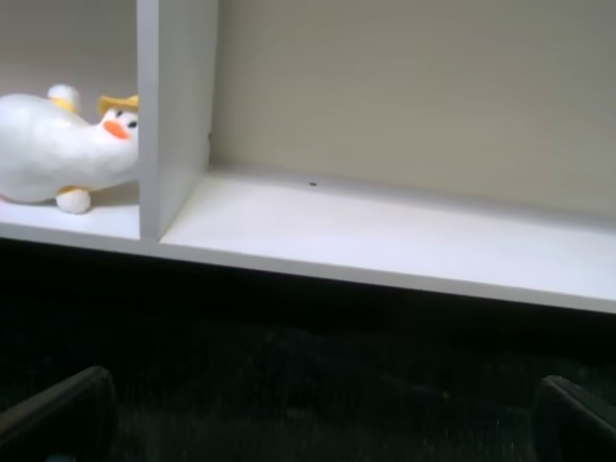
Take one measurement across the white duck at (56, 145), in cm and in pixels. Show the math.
Physical size ≈ 8.6 cm
Edges: (45, 199), (69, 87)
Size in the image = √((69 − 45)² + (199 − 87)²) = 115 px
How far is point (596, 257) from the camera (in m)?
0.402
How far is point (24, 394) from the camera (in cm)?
27.6
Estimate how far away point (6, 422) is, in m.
0.070
